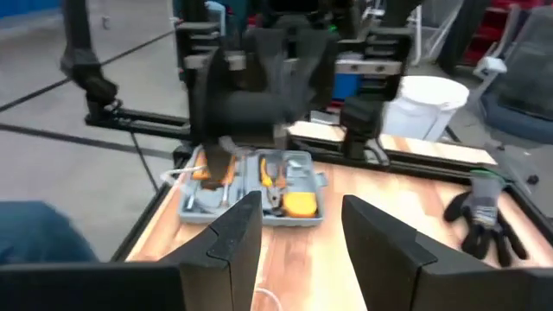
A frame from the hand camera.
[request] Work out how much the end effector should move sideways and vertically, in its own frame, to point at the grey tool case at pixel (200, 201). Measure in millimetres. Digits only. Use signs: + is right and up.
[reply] [-143, -185]
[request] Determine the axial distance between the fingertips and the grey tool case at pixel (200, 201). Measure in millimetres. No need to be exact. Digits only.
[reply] 327
